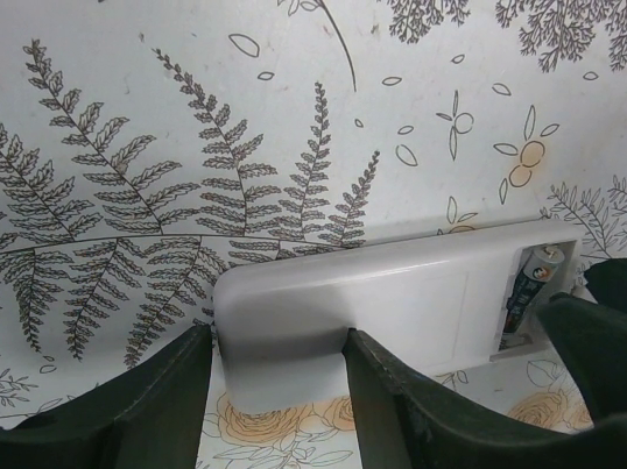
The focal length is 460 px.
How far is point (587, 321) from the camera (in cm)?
13.7
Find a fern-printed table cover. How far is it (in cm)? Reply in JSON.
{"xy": [119, 154], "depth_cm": 12.3}
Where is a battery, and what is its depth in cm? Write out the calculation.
Position in the image: (546, 258)
Endpoints: (506, 317), (555, 245)
Size in pixels = sqrt((555 - 506)**2 + (317 - 245)**2) = 87 px
Actual size ~ 3.1 cm
Distance = focal length * actual size / size in pixels = 460 * 3.1 / 87 = 16.4 cm
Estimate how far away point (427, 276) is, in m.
0.148
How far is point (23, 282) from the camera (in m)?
0.133
